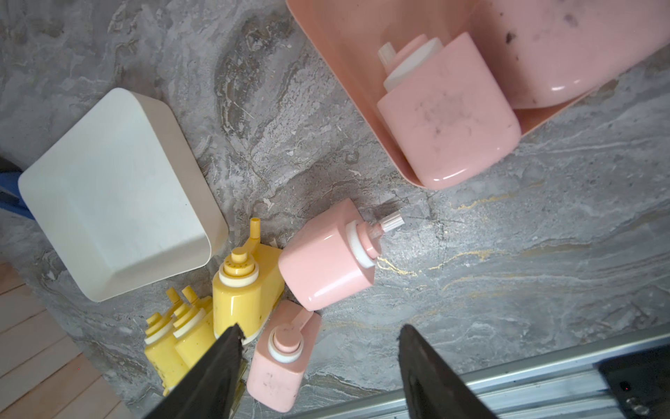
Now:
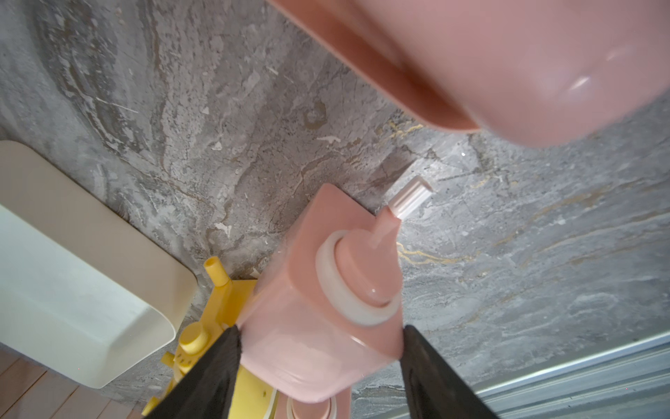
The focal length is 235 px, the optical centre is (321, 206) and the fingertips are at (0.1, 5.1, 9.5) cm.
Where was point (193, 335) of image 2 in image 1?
[242, 251]
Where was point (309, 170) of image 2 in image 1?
[338, 185]
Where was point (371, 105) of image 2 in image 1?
[383, 163]
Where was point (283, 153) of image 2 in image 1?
[326, 171]
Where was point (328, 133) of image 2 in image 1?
[355, 169]
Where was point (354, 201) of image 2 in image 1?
[358, 213]
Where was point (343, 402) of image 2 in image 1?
[307, 348]
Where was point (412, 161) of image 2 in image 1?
[395, 201]
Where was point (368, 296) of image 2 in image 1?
[368, 251]
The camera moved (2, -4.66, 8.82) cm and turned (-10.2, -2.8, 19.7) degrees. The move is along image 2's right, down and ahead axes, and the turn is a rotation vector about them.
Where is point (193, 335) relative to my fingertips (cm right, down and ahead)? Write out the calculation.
Match in image 1: (242, 251)
Lens distortion: small
Corrected for the turn = (242, 251) rotated by (10.2, 2.8, -19.7) degrees = (268, 230)
Parallax in y = 230 - 335 = -105 px
Pixels from centre = 230 - 206 = 24 px
Depth = (focal length * move down - pixels from centre * move ahead) / parallax = (235 * (-4.66) - 24 * 8.82) / (-105) = (-1095.1 - 211.68) / (-105) = -1306.78 / (-105) = 12.4 cm
Right of the camera ~ -6.7 cm
Down from the camera ~ 6.3 cm
From the fingertips = (right, down, depth) - fingertips = (-6.7, 6.3, 12.4) - (0.1, 5.1, 9.5) = (-6.8, 1.2, 2.9) cm
Between the fingers? no
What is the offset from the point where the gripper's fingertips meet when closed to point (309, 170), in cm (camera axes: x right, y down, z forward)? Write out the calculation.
Match in image 1: (338, 185)
Lens distortion: small
Corrected for the turn = (338, 185) rotated by (10.2, 2.8, -19.7) degrees = (334, 136)
Parallax in y = 136 - 170 = -34 px
Pixels from centre = 136 - 206 = -70 px
Depth = (focal length * move down - pixels from centre * move ahead) / parallax = (235 * (-4.66) - (-70) * 8.82) / (-34) = (-1095.1 - (-617.4)) / (-34) = -477.7 / (-34) = 14.0 cm
Right of the camera ~ -0.7 cm
Down from the camera ~ -2.0 cm
From the fingertips = (right, down, depth) - fingertips = (-0.7, -2.0, 14.0) - (0.1, 5.1, 9.5) = (-0.8, -7.1, 4.5) cm
Between the fingers? no
